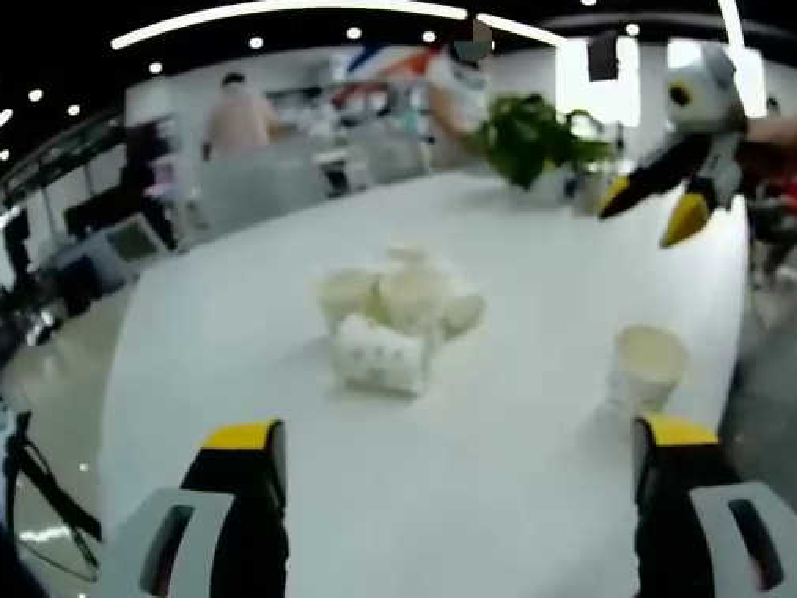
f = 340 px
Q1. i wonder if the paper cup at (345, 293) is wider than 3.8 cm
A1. yes

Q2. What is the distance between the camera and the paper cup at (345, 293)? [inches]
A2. ~14.2 in

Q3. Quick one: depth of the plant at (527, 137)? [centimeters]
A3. ~73.8 cm

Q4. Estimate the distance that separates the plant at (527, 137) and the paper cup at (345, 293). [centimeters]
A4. ~60.0 cm

